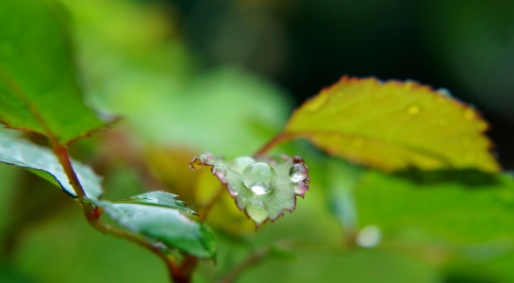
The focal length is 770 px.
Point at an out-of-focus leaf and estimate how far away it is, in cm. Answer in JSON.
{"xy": [393, 125], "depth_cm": 11.6}
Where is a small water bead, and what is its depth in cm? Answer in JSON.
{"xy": [259, 177], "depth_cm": 9.2}
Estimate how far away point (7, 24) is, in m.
0.100
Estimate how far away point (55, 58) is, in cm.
10.6
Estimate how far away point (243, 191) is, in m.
0.091
